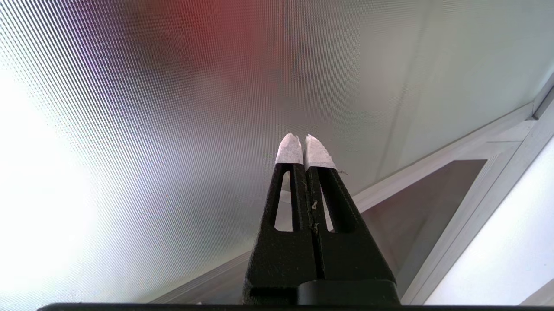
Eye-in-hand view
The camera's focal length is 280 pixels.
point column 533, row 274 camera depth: 43.0 centimetres
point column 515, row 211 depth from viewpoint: 45.7 centimetres
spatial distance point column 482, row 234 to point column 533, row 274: 10.8 centimetres
